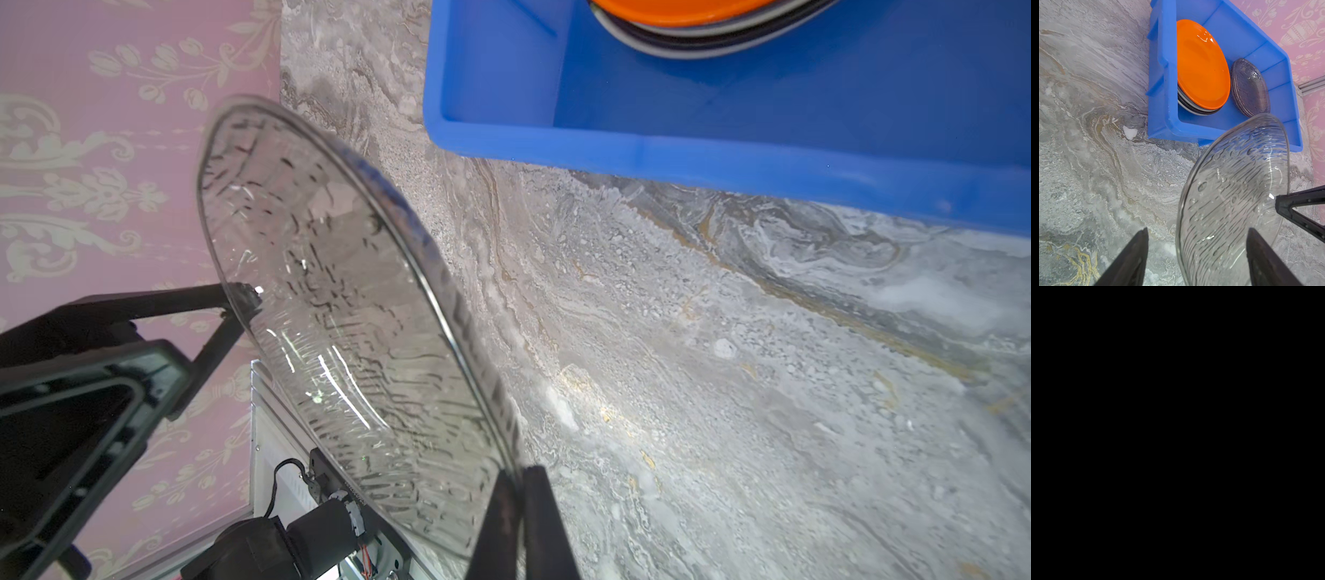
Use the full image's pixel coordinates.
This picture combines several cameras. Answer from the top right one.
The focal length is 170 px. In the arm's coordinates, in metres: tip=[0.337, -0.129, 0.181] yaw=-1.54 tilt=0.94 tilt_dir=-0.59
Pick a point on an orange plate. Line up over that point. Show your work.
Orange plate: pixel (1201, 64)
Going straight down, the gripper lands at: (1114, 209)
Error right in the image ≈ 0.113 m
Error up in the image ≈ 0.235 m
Image right, in the arm's axes = (cos(yaw), sin(yaw)) = (cos(-1.54), sin(-1.54)) = (0.031, -1.000)
Image up, in the arm's axes = (-sin(yaw), cos(yaw)) = (1.000, 0.031)
Move = error right × image right + error up × image up = 0.113 × (0.031, -1.000) + 0.235 × (1.000, 0.031) = (0.239, -0.106) m
Goal = tip + move = (0.337, -0.129) + (0.239, -0.106) = (0.576, -0.235) m
Length of the move = √(0.239² + (-0.106)²) = 0.261 m
Lined up to begin with (within 0.02 m)? 0.261 ≥ 0.02, so no
